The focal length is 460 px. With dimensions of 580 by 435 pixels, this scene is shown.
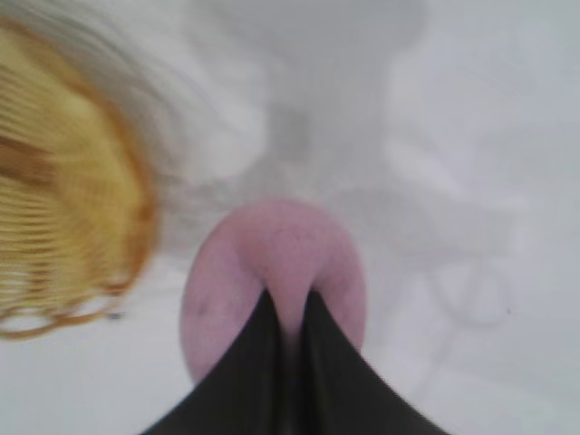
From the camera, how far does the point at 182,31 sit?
0.168 meters

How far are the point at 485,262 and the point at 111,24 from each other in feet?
0.565

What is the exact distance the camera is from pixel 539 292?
19.5cm

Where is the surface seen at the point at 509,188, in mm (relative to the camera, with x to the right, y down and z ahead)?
(84, -7, 181)

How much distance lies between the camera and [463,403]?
220 millimetres

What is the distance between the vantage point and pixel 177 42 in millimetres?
169

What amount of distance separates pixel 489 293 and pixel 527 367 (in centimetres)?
3.9

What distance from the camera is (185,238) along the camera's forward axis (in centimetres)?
19.8

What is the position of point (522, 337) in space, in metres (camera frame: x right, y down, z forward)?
(0.098, 0.056, 0.201)

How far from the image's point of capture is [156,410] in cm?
25.6

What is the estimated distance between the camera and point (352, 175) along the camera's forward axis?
18.3 cm

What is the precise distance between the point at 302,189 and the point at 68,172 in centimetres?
8.9

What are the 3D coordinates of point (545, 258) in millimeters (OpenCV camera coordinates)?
(102, 21, 190)

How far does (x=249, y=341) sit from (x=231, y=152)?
0.101 m

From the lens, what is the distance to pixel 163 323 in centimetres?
23.9

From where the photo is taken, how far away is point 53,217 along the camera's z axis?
0.181 meters

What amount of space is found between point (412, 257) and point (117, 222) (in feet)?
0.397

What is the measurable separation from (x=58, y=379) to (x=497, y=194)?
0.777 feet
